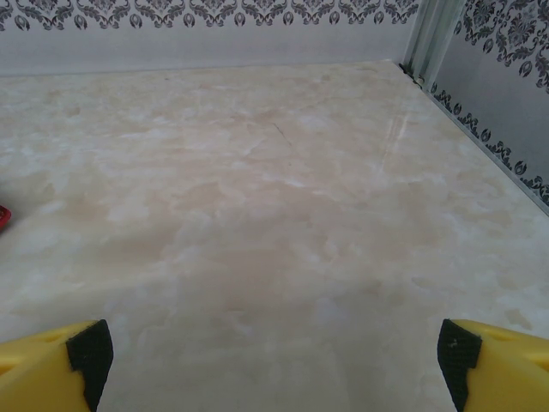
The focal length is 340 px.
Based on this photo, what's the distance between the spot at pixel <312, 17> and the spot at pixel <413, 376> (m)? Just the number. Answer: 0.408
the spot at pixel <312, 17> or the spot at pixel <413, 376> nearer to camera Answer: spot at pixel <413, 376>
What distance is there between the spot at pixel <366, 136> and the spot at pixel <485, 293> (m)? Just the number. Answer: 0.168
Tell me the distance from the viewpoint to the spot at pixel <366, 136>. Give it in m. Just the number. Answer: 0.314
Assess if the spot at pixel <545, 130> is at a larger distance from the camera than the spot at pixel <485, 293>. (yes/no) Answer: Yes.
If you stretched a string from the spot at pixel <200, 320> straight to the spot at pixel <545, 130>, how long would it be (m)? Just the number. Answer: 0.351
